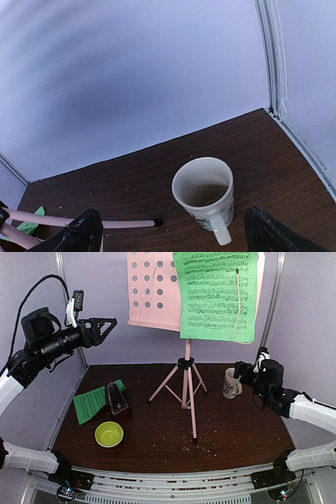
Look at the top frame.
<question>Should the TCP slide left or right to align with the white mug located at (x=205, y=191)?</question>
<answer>Right for the white mug located at (x=205, y=191).</answer>
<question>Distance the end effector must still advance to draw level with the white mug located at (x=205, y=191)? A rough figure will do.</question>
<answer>Still 17 cm.</answer>
